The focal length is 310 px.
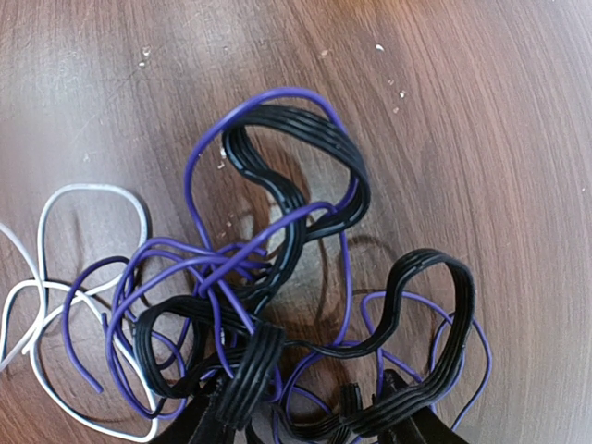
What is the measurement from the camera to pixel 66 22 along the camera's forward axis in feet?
0.278

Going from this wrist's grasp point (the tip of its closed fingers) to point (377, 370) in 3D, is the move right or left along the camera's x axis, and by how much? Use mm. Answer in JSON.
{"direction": "right", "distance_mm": 29}

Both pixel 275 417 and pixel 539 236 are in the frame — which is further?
pixel 539 236

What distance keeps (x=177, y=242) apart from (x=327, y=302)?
0.182 ft

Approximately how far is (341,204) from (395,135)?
3.9 centimetres

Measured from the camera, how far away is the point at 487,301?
126mm

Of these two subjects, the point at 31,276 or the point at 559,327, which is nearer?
the point at 31,276

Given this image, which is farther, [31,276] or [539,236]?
[539,236]

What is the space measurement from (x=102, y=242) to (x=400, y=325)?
0.376 feet

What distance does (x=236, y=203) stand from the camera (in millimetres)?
102

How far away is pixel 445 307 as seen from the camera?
12.0 cm

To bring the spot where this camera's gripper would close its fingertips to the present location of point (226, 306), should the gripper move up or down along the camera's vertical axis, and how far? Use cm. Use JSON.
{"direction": "up", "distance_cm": 2.9}

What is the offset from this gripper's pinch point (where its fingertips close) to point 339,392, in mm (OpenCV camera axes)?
(14, 14, 19)

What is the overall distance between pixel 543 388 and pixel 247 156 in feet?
0.733

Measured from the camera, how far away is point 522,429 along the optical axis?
140 millimetres

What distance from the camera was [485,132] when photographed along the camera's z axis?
0.404ft

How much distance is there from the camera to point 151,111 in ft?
0.312

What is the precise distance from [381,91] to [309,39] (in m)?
0.034

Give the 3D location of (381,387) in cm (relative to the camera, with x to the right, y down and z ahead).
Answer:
(2.6, 5.4, 9.0)

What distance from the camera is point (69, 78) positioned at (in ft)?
0.286

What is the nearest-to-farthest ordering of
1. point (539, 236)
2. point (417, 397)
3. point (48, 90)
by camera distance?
point (417, 397) < point (48, 90) < point (539, 236)

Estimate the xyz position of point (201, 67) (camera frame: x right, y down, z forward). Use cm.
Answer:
(-3.5, -5.4, 9.8)

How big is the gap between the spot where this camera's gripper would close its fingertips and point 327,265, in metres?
0.043

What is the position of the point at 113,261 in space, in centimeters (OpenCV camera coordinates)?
(-6.3, 1.4, 9.3)

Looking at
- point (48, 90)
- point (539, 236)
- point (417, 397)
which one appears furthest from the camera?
point (539, 236)

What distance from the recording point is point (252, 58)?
0.102m

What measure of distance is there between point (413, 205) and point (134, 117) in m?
0.107
